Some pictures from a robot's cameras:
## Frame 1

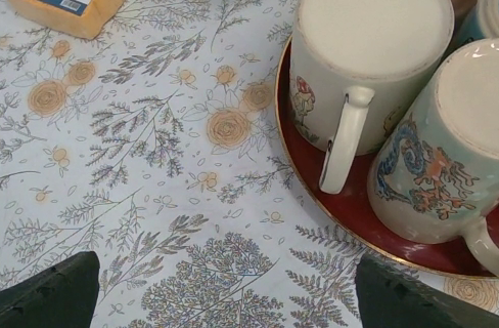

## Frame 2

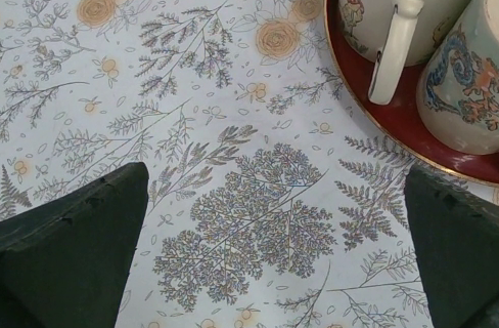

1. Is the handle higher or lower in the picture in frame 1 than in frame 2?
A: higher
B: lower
B
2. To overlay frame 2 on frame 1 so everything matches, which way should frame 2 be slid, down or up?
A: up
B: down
B
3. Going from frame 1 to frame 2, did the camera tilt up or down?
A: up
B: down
B
